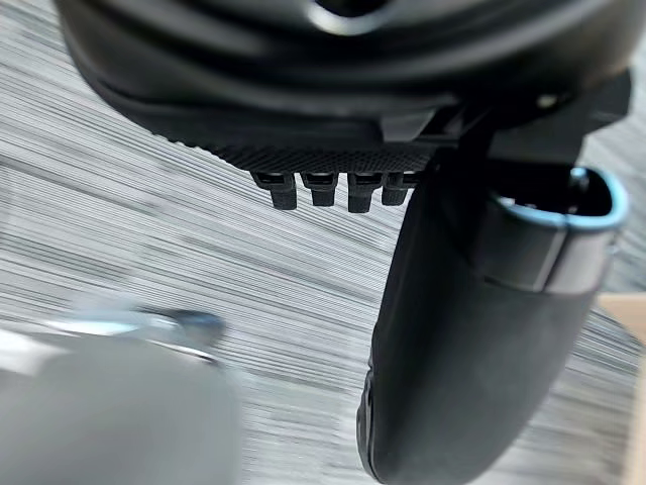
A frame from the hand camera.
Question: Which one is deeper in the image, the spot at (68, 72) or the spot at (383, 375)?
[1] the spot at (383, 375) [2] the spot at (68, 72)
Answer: [2]

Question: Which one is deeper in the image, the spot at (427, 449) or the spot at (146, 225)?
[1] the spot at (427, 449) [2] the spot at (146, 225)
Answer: [2]

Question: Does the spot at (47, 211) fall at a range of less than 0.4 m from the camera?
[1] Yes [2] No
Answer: [2]

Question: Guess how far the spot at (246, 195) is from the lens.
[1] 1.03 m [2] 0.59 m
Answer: [2]

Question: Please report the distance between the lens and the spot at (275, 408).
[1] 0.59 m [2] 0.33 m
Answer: [1]

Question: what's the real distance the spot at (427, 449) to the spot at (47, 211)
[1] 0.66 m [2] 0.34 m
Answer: [1]

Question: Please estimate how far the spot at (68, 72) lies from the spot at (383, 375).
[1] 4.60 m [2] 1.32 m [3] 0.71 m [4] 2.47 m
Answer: [3]

